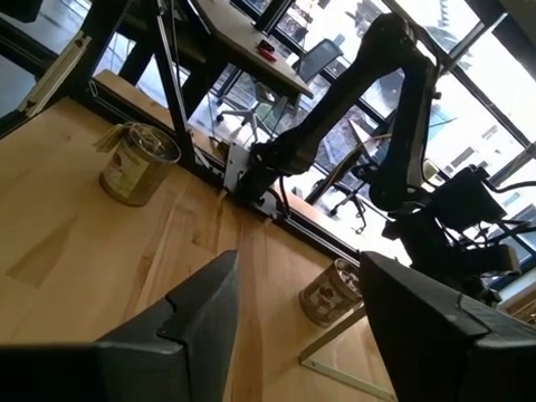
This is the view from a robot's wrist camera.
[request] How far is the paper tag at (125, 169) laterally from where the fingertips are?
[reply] left: 20.6 centimeters
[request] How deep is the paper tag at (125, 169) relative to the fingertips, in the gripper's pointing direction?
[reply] about 36.3 centimeters
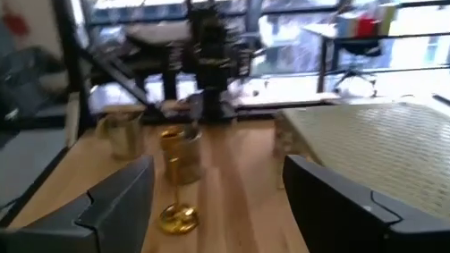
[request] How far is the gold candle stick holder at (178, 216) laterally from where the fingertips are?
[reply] left: 4.3 centimeters
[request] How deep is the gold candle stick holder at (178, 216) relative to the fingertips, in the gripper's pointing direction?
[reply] about 28.6 centimeters
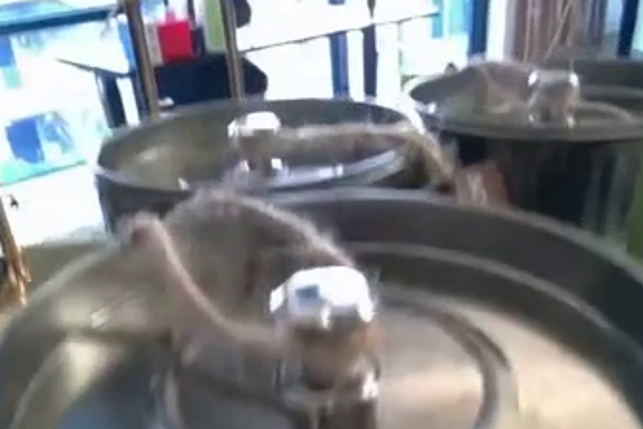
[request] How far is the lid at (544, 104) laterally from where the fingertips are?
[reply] right: 5.1 centimeters
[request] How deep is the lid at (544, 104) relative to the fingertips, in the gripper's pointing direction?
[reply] about 6.0 centimeters
